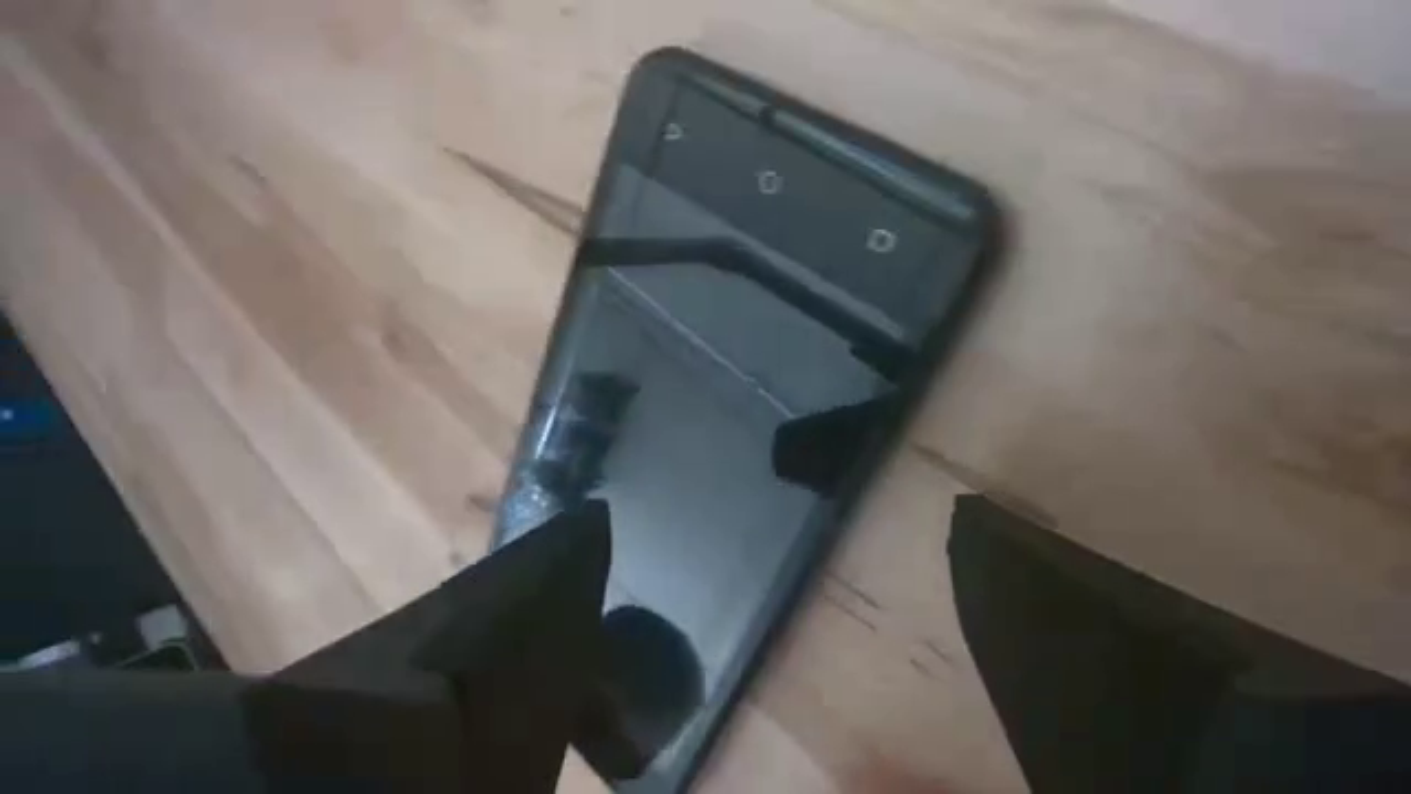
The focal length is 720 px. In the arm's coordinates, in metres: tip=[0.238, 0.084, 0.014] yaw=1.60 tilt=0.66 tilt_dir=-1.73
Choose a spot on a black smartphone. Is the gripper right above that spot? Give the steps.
Black smartphone: at (785, 245)
Going straight down, the gripper lands at: (826, 492)
Offset right in the picture ≈ -0.011 m
Offset up in the picture ≈ 0.040 m
Picture right, in the arm's axes = (cos(yaw), sin(yaw)) = (cos(1.60), sin(1.60)) = (-0.029, 1.000)
Picture up, in the arm's axes = (-sin(yaw), cos(yaw)) = (-1.000, -0.029)
Move = offset right × picture right + offset up × picture up = -0.011 × (-0.029, 1.000) + 0.040 × (-1.000, -0.029) = (-0.040, -0.012) m
New position = tip + move = (0.238, 0.084) + (-0.040, -0.012) = (0.198, 0.072) m
Length of the move = √((-0.040)² + (-0.012)²) = 0.042 m
Lined up (within 0.02 m)? 0.042 ≥ 0.02, so no
